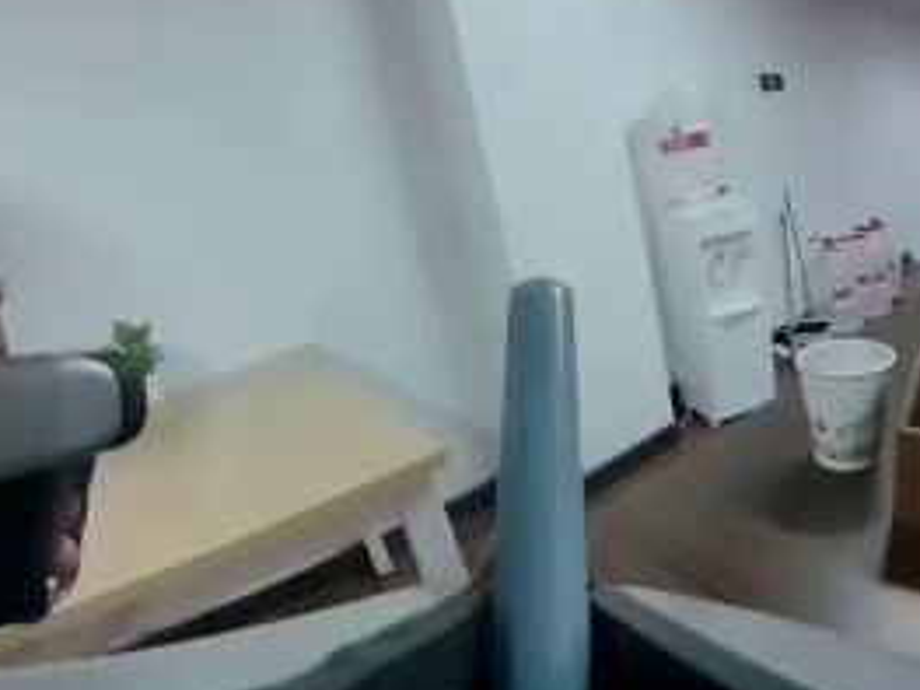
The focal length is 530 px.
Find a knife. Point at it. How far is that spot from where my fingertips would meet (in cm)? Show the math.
Where the fingertips would meet: at (503, 577), depth ≈ 10.7 cm
Knife: at (540, 495), depth ≈ 10.2 cm
Forward = object depth − fingertip depth = 10.2 − 10.7 = -0.5 cm
Right of the fingertips ≈ 0.8 cm
Down from the fingertips ≈ -2.0 cm
Straight-line distance = √(forward² + right² + down²) = √((-0.5)² + 0.8² + (-2.0)²) = 2.2 cm
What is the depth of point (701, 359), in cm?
185.6
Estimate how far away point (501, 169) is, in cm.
136.9
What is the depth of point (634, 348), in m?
1.689
